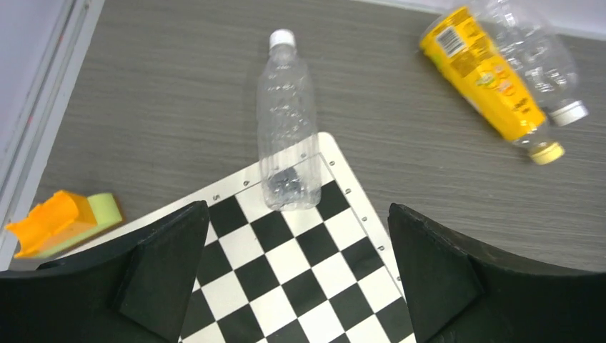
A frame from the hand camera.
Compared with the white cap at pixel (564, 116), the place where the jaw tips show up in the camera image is lower.
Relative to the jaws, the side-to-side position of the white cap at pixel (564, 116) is 33.2cm right.
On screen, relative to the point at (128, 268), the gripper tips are higher.
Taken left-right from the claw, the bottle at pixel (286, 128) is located 1.3cm left.
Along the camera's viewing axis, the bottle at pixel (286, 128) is 32.5cm out.
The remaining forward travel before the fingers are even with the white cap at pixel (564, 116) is 21.7cm.
